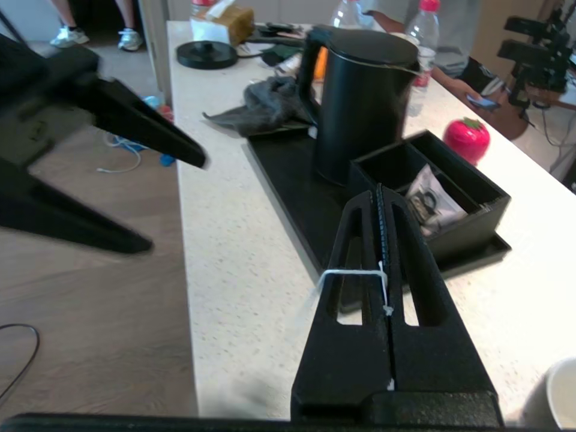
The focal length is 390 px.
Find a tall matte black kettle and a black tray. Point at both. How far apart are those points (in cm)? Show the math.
Tall matte black kettle: pixel (359, 116), depth ≈ 50.2 cm
Black tray: pixel (311, 198), depth ≈ 53.4 cm
Difference in the image plane ≈ 12.4 cm
Depth difference = 53.4 - 50.2 = 3.2 cm
Total distance = √(difference in the image plane² + depth difference²) = √(12.4² + 3.2²) = 12.8 cm
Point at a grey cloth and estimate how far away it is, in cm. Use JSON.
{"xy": [272, 108], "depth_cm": 69.1}
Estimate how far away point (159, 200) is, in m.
1.774
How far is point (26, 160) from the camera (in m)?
0.193
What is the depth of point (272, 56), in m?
0.877
